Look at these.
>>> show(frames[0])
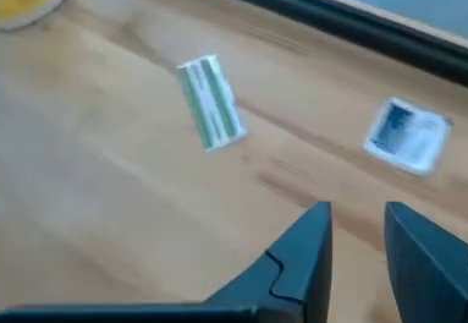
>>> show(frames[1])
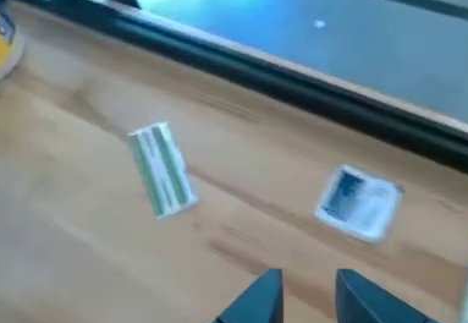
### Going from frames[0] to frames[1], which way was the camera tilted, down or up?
up

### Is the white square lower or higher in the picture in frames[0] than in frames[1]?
higher

